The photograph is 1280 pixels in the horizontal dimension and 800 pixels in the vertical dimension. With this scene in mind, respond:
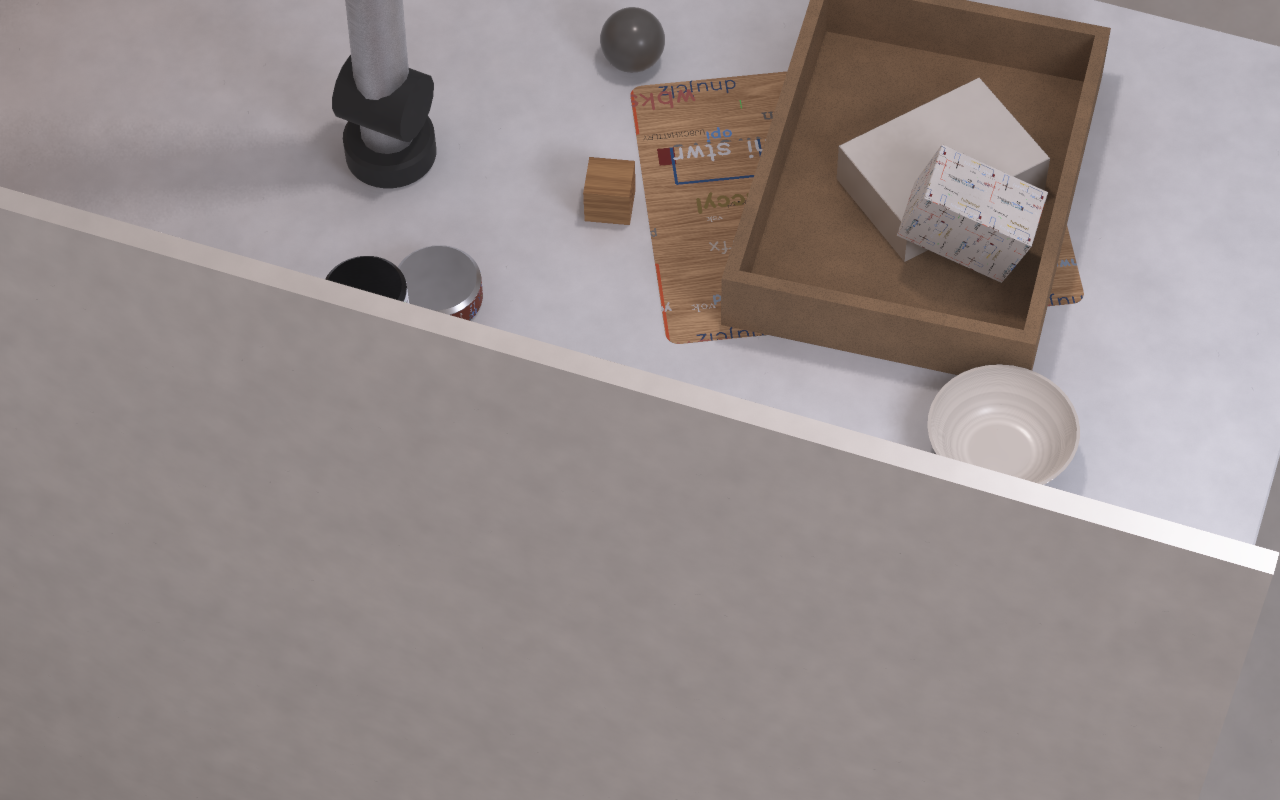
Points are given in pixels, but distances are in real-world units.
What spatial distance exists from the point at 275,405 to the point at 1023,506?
663 mm

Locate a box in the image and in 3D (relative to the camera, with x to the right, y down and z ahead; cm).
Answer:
[972, 213], at (31.2, -17.5, 268.6)

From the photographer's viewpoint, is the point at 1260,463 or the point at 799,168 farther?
the point at 799,168

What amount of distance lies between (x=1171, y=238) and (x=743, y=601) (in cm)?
66.6

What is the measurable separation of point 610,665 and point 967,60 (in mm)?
767

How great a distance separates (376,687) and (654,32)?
71.4cm

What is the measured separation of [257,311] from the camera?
2318 millimetres

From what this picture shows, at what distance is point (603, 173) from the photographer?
2.808m

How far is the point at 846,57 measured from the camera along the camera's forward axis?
2.941 metres

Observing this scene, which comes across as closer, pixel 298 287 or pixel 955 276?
pixel 298 287

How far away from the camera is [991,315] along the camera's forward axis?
9.044 ft

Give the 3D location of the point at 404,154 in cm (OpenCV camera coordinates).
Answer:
(-23.4, -24.3, 283.8)

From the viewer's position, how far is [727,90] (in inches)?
115.05

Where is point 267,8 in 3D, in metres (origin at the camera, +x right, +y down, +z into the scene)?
(-0.390, -0.410, 2.994)

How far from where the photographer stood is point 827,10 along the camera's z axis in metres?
2.934

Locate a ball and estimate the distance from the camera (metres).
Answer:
[632, 39], 2.886 metres

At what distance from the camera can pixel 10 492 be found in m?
2.751

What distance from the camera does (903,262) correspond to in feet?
9.166

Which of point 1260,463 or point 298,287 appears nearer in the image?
point 298,287
